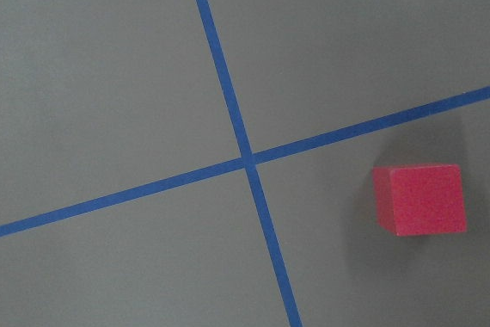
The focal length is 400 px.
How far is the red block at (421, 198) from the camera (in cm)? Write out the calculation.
Physical span ≈ 6.2 cm
Opposite edges: (377, 202), (462, 196)
Apparent span = √((462 - 377)² + (202 - 196)²) = 85 px
Distance from the camera = focal length × physical span / apparent span = 400 × 6.2 / 85 = 29.2 cm
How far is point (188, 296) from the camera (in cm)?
36.4
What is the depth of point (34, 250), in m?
0.382
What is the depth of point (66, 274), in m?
0.378
